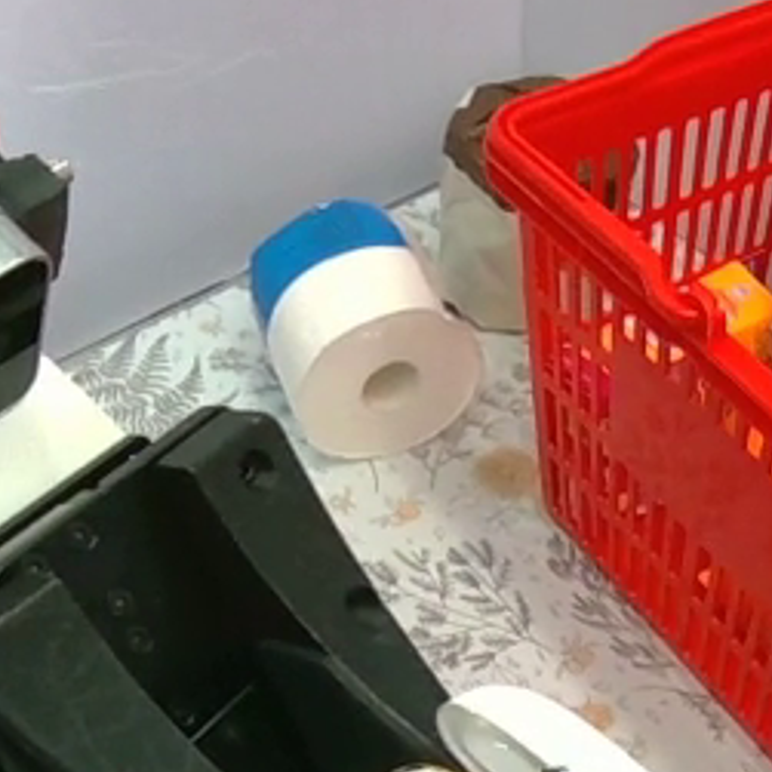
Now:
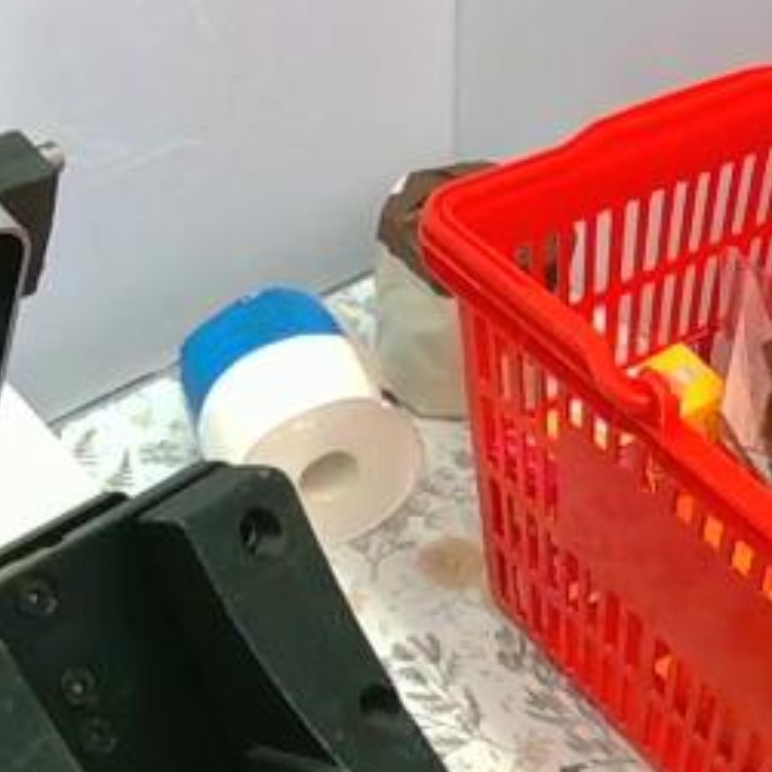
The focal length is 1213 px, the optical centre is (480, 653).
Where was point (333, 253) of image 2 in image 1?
[401, 164]
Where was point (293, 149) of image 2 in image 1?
[363, 60]
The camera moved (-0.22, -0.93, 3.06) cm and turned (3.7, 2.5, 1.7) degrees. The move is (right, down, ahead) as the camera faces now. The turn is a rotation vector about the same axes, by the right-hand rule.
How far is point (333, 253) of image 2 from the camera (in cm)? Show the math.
In image 1: (401, 164)
Lens distortion: small
With the camera's turn undone = (401, 164) rotated by (-3.7, -2.5, -1.7) degrees = (337, 254)
Disparity in x = 337 - 333 = 4 px, too small to triangulate
Estimated depth ~ 89.9 cm
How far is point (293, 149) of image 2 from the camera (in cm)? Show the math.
In image 1: (363, 60)
Lens distortion: small
With the camera's turn undone = (363, 60) rotated by (-3.7, -2.5, -1.7) degrees = (297, 156)
Disparity in y = 156 - 149 = 7 px, too small to triangulate
Estimated depth ~ 81.4 cm
